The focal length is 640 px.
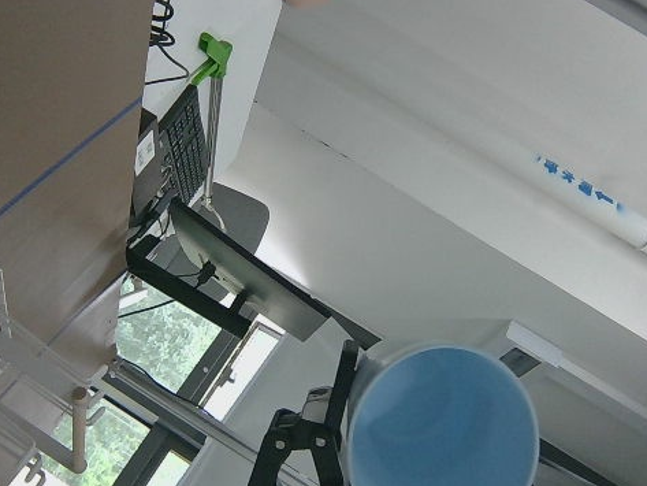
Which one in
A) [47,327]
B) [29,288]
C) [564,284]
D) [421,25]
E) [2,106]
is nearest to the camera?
[2,106]

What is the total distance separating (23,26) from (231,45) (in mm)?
751

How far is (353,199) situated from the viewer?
252.9cm

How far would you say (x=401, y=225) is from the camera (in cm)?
250.9

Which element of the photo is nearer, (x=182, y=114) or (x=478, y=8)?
(x=182, y=114)

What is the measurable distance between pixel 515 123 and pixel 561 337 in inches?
35.71

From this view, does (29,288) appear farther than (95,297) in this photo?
No

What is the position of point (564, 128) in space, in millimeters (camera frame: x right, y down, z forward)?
(1012, -485, 2707)

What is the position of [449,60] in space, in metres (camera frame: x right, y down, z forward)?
(0.536, -0.777, 2.721)

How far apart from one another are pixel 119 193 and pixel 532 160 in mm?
1915

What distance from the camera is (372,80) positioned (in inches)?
100.53

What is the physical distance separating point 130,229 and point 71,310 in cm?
28.3

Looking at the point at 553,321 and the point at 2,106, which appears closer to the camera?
the point at 2,106

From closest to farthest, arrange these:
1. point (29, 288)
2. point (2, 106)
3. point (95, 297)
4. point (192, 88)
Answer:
point (2, 106), point (29, 288), point (95, 297), point (192, 88)

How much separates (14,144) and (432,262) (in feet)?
7.00

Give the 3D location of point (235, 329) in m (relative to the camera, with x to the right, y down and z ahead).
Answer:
(-0.169, 0.166, 1.224)

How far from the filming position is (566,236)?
98.50 inches

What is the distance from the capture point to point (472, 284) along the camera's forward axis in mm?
2561

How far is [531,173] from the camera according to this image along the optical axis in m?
2.46

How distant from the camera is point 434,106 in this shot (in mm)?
2504

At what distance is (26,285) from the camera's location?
77.2cm

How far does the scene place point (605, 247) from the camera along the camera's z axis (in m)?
2.52

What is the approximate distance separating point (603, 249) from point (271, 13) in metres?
1.73
